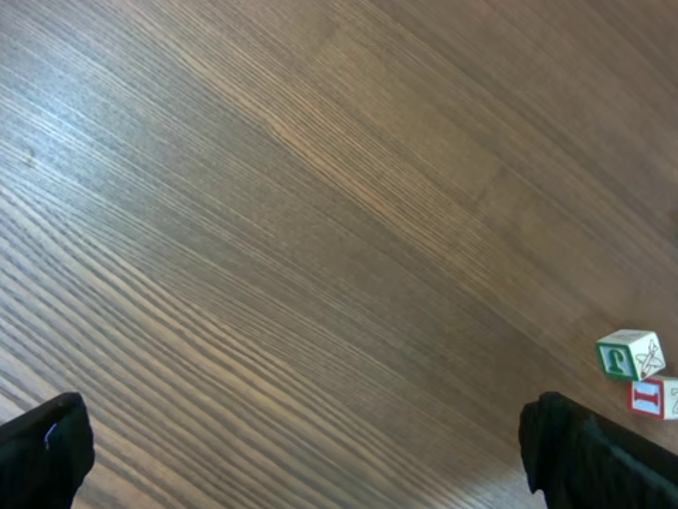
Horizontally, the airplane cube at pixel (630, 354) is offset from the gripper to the right.
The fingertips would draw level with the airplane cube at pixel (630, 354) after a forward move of 20.6 cm.
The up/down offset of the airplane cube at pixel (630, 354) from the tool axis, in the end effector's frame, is 14.5 cm down.
